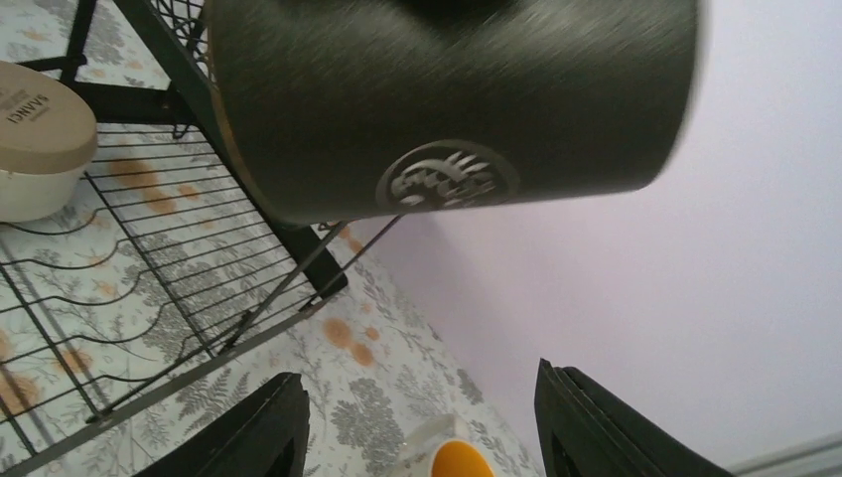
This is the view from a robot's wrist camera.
Operator: From the camera's point of view, does the black ceramic mug near [404, 106] need to move closer or farther to get to the orange-lined mug near [440, 454]?
Robot: farther
Operator: The orange-lined mug near [440, 454] remains still. In the picture, must the black ceramic mug near [404, 106] travel down or up to get to it?
Robot: down
